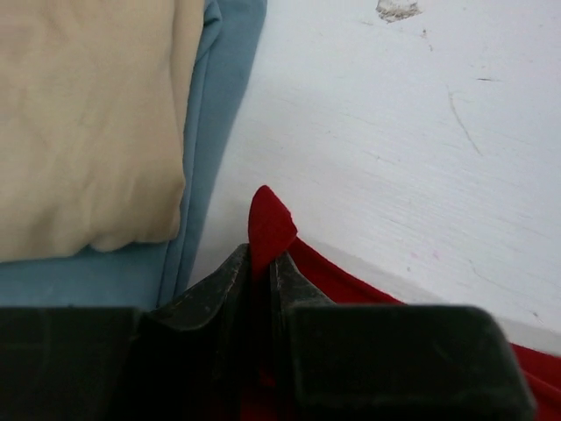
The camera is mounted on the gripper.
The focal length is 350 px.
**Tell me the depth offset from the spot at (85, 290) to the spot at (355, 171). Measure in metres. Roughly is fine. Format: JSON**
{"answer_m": 0.04}

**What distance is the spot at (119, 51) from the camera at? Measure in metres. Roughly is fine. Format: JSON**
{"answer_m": 0.12}

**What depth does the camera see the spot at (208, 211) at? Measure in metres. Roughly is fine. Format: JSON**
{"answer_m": 0.18}

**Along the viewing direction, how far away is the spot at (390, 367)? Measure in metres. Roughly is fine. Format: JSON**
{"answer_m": 0.03}

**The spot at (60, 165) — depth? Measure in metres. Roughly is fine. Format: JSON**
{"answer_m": 0.12}

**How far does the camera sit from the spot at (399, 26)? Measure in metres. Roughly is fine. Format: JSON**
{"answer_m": 0.21}

